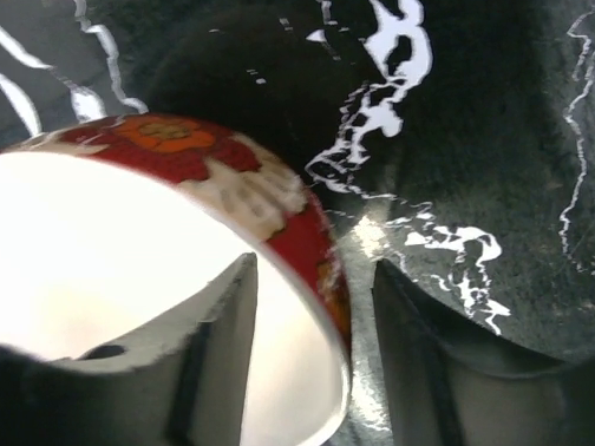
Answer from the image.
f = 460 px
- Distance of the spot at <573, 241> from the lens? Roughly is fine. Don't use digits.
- six inches
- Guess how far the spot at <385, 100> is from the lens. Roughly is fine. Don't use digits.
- five inches
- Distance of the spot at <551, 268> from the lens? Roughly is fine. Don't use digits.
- six inches
